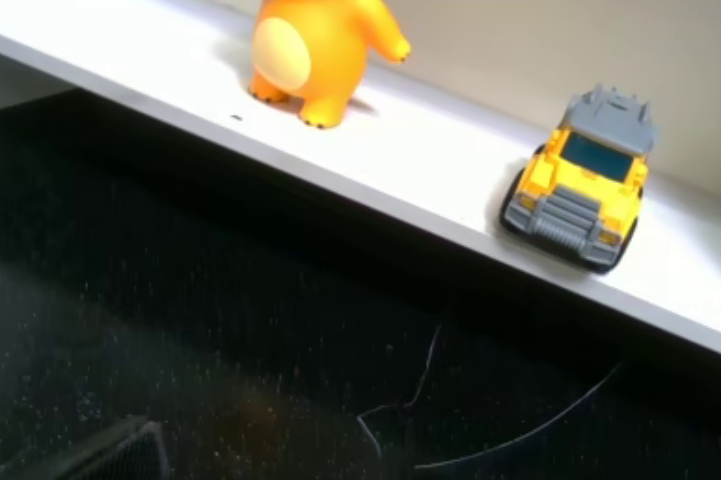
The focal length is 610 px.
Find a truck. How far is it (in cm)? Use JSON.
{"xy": [584, 179], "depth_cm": 27.9}
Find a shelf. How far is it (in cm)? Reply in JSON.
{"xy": [392, 196], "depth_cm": 31.1}
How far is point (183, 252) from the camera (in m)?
0.380
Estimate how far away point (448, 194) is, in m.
0.328
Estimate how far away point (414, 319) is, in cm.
39.0
